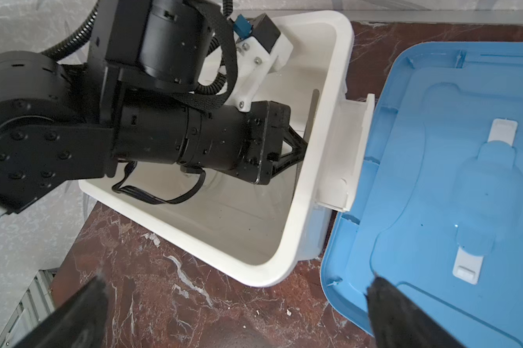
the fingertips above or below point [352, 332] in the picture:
above
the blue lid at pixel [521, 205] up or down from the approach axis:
down
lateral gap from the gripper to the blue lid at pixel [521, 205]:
28 centimetres to the right
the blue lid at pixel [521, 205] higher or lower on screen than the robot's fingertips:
higher
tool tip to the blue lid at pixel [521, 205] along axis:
13 centimetres
